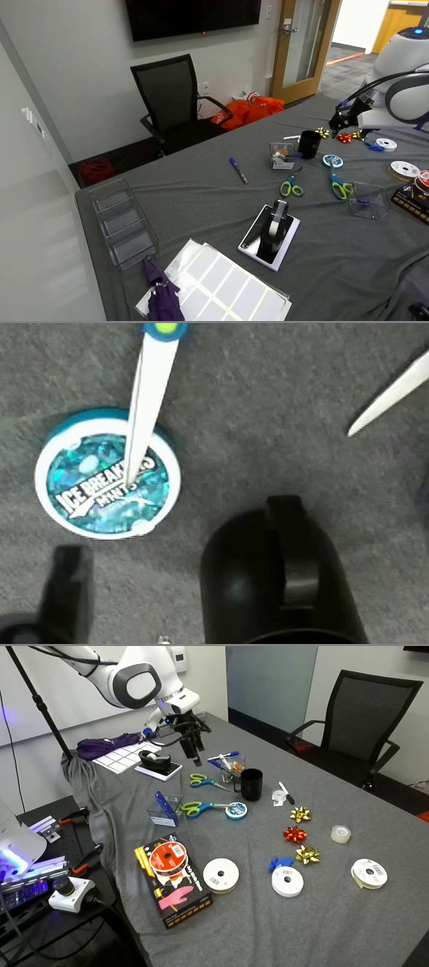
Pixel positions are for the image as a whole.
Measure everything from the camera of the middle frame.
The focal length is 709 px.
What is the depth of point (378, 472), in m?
0.402
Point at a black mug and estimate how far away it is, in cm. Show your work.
Location: (281, 580)
Edges: (203, 623), (353, 602)
Span in pixels = √((353 - 203)² + (623 - 602)²) = 151 px
Actual span ≈ 7.8 cm
Depth = focal length · actual span / span in pixels = 709 · 7.8 / 151 = 36.6 cm
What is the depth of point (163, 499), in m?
0.398
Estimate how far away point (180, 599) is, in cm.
46.4
